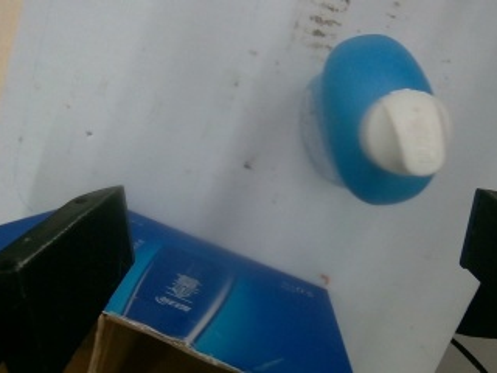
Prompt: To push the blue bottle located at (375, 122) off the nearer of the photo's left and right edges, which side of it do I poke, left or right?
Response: left

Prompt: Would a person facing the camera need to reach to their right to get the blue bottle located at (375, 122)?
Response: no

